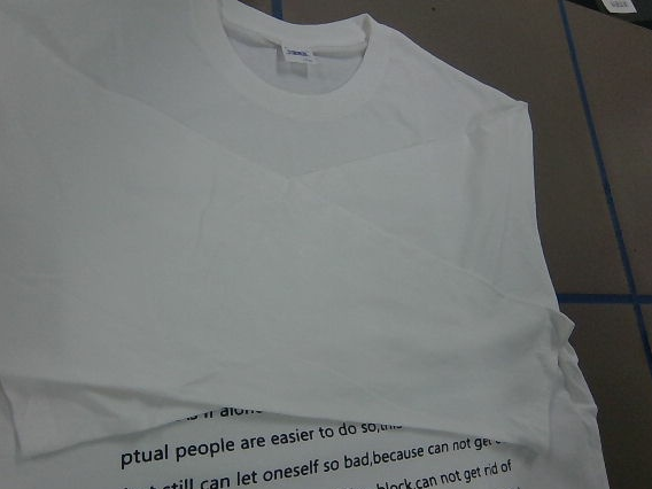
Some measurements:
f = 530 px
Looking at the surface at <84, 107> and the surface at <398, 25>, the one further back is the surface at <398, 25>.
The front-to-back separation from the surface at <110, 457> back to the surface at <559, 453> is 14.7 centimeters.
The photo places the surface at <189, 207> at a depth of 39.4 centimeters.
The camera is separated from the surface at <2, 145> by 35.1 centimeters.
